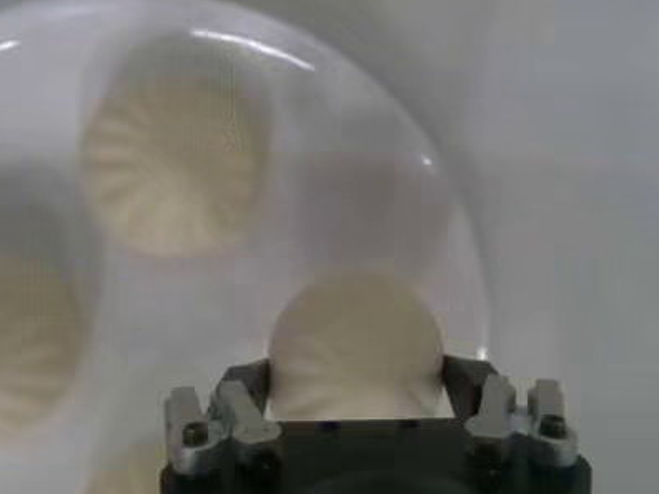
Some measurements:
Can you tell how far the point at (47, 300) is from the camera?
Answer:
around 24.5 cm
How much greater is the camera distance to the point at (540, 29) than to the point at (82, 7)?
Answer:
around 7.3 cm
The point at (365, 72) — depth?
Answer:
around 29.3 cm
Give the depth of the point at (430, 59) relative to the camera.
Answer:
around 30.1 cm
